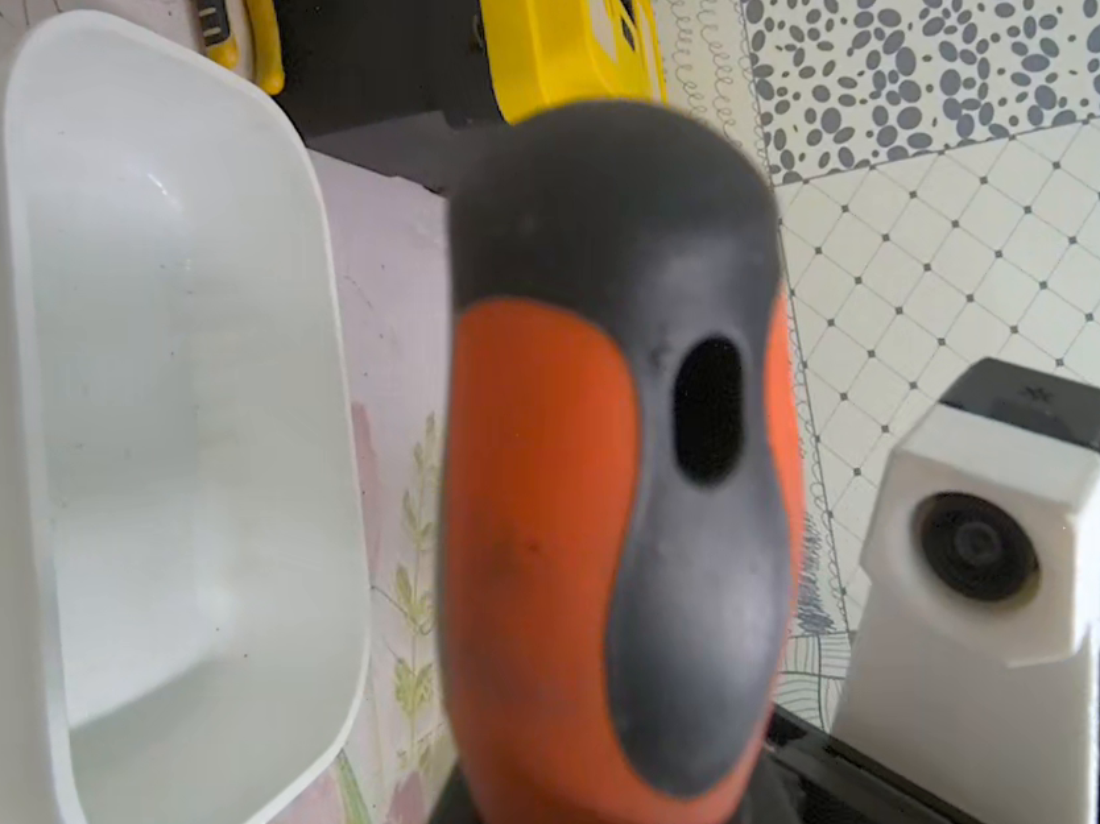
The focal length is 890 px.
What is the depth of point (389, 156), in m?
0.542
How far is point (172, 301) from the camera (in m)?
0.378
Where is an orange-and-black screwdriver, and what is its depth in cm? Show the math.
Position in the image: (623, 467)
Edge pixels: (439, 596), (790, 606)
Size in pixels = √((790 − 439)² + (606 − 596)²) = 351 px
Actual size ≈ 2.5 cm
Depth = focal length × actual size ÷ size in pixels = 890 × 2.5 ÷ 351 = 6.3 cm
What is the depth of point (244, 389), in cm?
37.9
